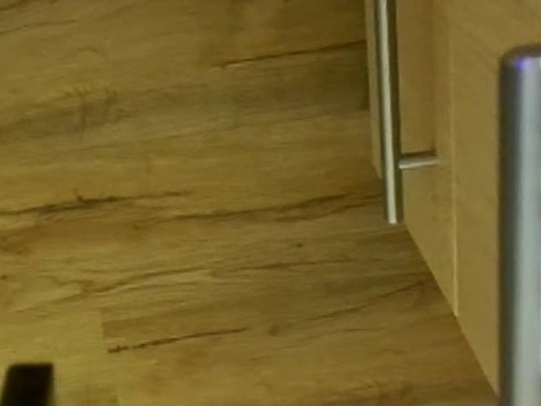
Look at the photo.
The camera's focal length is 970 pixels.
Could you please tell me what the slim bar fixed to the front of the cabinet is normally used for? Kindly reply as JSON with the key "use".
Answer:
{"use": "pulling a door or drawer open and closed"}
Estimate the real-world distance between the spot at (515, 32) and the metal handle located at (536, 331). Reply in plain English.
Answer:
Approximately 26.4 centimetres.
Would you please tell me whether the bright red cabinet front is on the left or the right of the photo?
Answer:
On the right, but it's light tan, not red.
nearer the camera? the spot at (143, 61) or the spot at (382, 86)
Reply in plain English.
Answer:
The nearer one is the spot at (382, 86).
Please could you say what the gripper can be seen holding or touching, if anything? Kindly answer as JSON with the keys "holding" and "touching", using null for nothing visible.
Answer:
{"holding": null, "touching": null}
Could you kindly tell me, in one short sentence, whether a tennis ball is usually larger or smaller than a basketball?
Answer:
A tennis ball is smaller than a basketball.
how about the metal handle located at (536, 331), is it farther than 8 centimetres from the camera
Reply YES or NO.
Answer:
YES.
